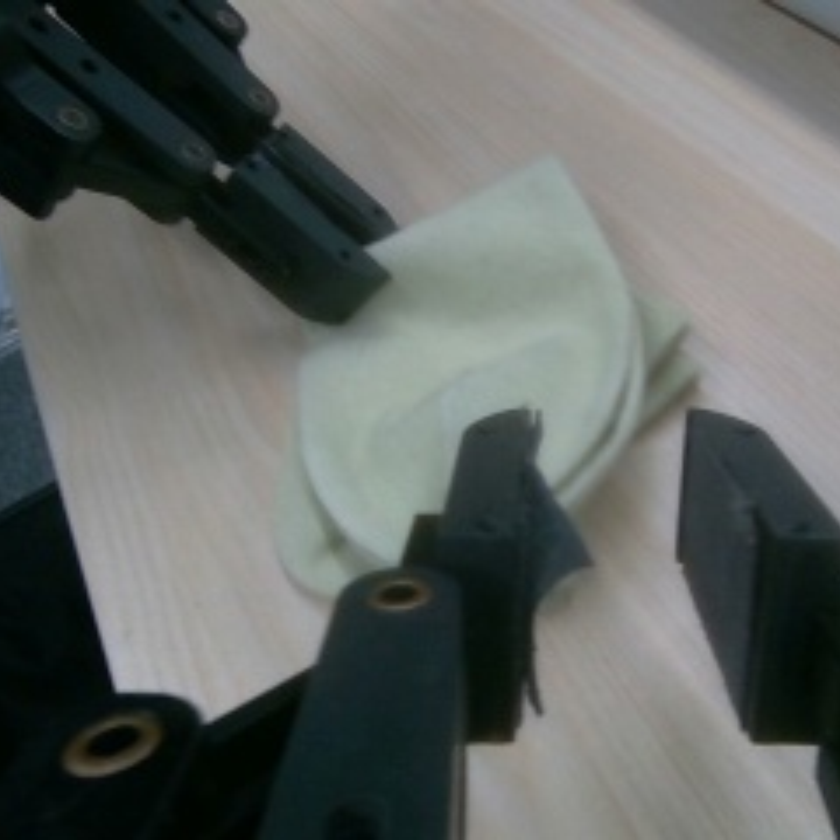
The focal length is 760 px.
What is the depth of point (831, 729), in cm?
7.2
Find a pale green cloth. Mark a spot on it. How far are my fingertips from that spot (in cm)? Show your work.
Where the fingertips would meet: pixel (597, 464), depth ≈ 11.2 cm
Pale green cloth: pixel (505, 323), depth ≈ 18.0 cm
Forward = object depth - fingertip depth = 18.0 - 11.2 = 6.8 cm
Right of the fingertips ≈ -1.6 cm
Down from the fingertips ≈ -2.9 cm
Distance = sqrt(forward^2 + right^2 + down^2) = sqrt(6.8^2 + (-1.6)^2 + (-2.9)^2) = 7.6 cm
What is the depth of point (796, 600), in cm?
7.4
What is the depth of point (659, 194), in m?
0.210
